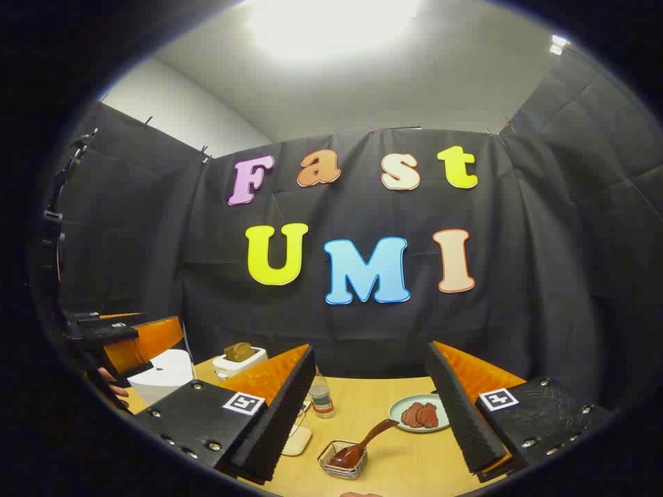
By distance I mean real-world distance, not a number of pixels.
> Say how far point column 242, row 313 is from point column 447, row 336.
933mm
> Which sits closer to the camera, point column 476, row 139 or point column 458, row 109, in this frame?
point column 476, row 139
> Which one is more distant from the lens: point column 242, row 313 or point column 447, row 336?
point column 242, row 313
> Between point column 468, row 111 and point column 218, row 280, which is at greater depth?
point column 468, row 111
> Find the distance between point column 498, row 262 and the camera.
770mm
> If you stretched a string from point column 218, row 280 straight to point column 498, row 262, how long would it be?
1334mm
